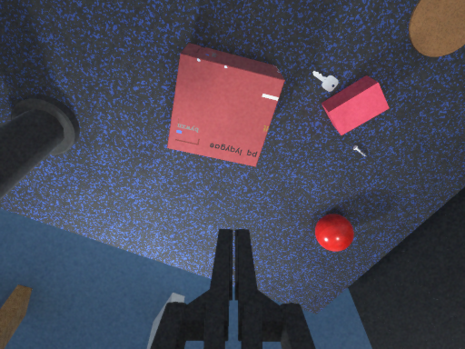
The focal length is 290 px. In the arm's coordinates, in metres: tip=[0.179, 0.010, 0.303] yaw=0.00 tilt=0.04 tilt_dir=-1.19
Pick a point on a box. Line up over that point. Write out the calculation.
Box: at (222, 104)
Spot straight below the gripper: (231, 101)
Gap right in the image ≈ -0.011 m
Gap up in the image ≈ -0.004 m
Image right, in the arm's axes = (cos(yaw), sin(yaw)) = (cos(0.00), sin(0.00)) = (1.000, 0.000)
Image up, in the arm's axes = (-sin(yaw), cos(yaw)) = (0.000, 1.000)
Move = gap right × image right + gap up × image up = -0.011 × (1.000, 0.000) + (-0.004) × (0.000, 1.000) = (-0.011, -0.004) m
New position = tip + move = (0.179, 0.010) + (-0.011, -0.004) = (0.168, 0.006) m
Length of the move = √((-0.011)² + (-0.004)²) = 0.012 m
Lined up already (within 0.02 m)? 0.012 < 0.02, so yes
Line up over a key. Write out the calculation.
Key: at (326, 81)
Spot straight below the gripper: (231, 101)
Gap right in the image ≈ 0.134 m
Gap up in the image ≈ 0.005 m
Image right, in the arm's axes = (cos(yaw), sin(yaw)) = (cos(0.00), sin(0.00)) = (1.000, 0.000)
Image up, in the arm's axes = (-sin(yaw), cos(yaw)) = (0.000, 1.000)
Move = gap right × image right + gap up × image up = 0.134 × (1.000, 0.000) + 0.005 × (0.000, 1.000) = (0.134, 0.005) m
New position = tip + move = (0.179, 0.010) + (0.134, 0.005) = (0.313, 0.015) m
Length of the move = √(0.134² + 0.005²) = 0.134 m
Lined up already (within 0.02 m)? 0.134 ≥ 0.02, so no
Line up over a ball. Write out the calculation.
Ball: at (334, 232)
Spot straight below the gripper: (231, 101)
Gap right in the image ≈ 0.176 m
Gap up in the image ≈ -0.234 m
Image right, in the arm's axes = (cos(yaw), sin(yaw)) = (cos(0.00), sin(0.00)) = (1.000, 0.000)
Image up, in the arm's axes = (-sin(yaw), cos(yaw)) = (0.000, 1.000)
Move = gap right × image right + gap up × image up = 0.176 × (1.000, 0.000) + (-0.234) × (0.000, 1.000) = (0.176, -0.234) m
New position = tip + move = (0.179, 0.010) + (0.176, -0.234) = (0.355, -0.224) m
Length of the move = √(0.176² + (-0.234)²) = 0.293 m
Lined up already (within 0.02 m)? 0.293 ≥ 0.02, so no
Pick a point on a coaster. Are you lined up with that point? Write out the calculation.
Coaster: at (438, 26)
Spot straight below the gripper: (231, 101)
Gap right in the image ≈ 0.267 m
Gap up in the image ≈ 0.075 m
Image right, in the arm's axes = (cos(yaw), sin(yaw)) = (cos(0.00), sin(0.00)) = (1.000, 0.000)
Image up, in the arm's axes = (-sin(yaw), cos(yaw)) = (0.000, 1.000)
Move = gap right × image right + gap up × image up = 0.267 × (1.000, 0.000) + 0.075 × (0.000, 1.000) = (0.267, 0.075) m
New position = tip + move = (0.179, 0.010) + (0.267, 0.075) = (0.446, 0.085) m
Length of the move = √(0.267² + 0.075²) = 0.277 m
Lined up (within 0.02 m)? 0.277 ≥ 0.02, so no
